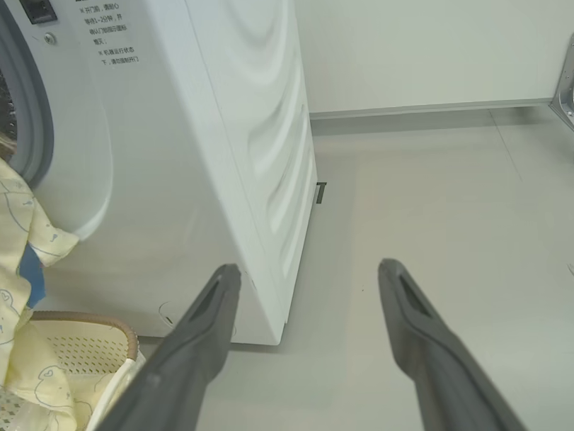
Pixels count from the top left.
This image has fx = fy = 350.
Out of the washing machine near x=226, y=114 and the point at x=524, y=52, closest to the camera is the washing machine near x=226, y=114.
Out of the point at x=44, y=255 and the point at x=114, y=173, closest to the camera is the point at x=114, y=173.
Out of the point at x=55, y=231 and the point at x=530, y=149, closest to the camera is the point at x=55, y=231.
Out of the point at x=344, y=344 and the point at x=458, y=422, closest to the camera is the point at x=458, y=422.
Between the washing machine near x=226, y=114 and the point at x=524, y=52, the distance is 78cm.
